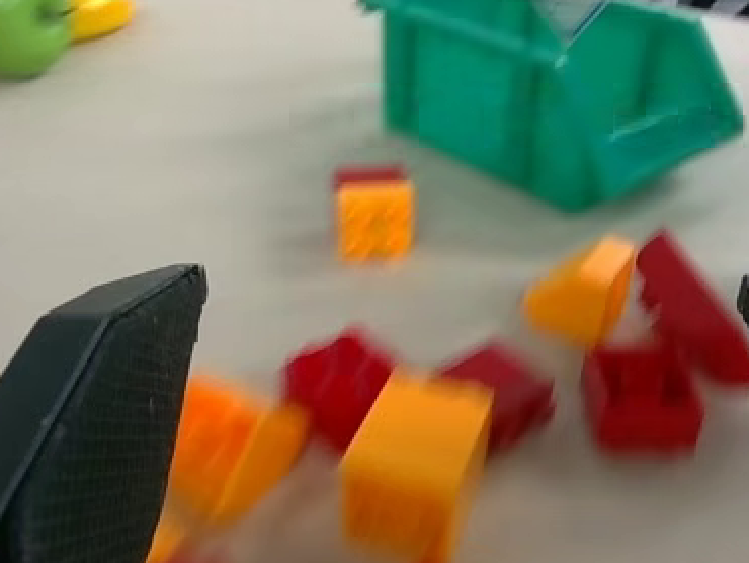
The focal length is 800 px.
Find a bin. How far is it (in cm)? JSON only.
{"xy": [549, 110], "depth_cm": 38.1}
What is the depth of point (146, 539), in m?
0.081
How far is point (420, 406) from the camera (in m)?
0.222
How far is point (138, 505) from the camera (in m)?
0.077
